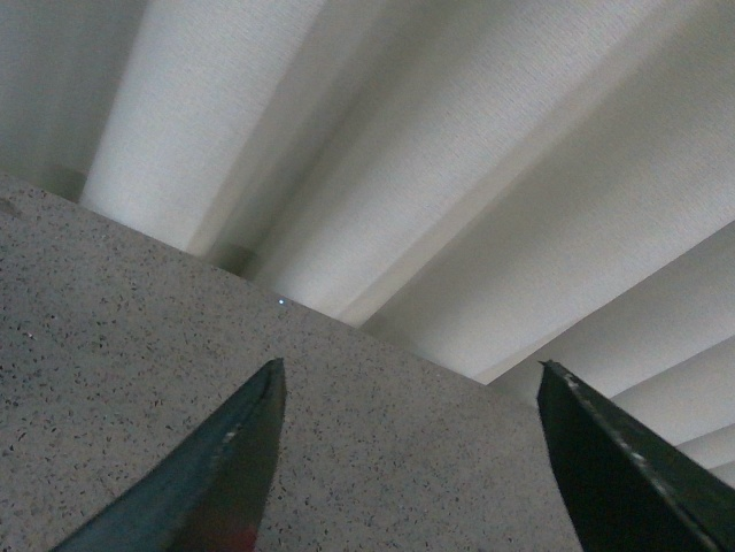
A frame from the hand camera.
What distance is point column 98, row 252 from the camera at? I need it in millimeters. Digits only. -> 274
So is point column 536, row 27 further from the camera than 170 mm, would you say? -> yep
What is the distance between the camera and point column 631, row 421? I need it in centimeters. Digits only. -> 7.8
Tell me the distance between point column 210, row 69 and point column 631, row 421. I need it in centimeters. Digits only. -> 23.7
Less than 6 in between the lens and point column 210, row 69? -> nope
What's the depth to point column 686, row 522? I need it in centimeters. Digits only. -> 6.0
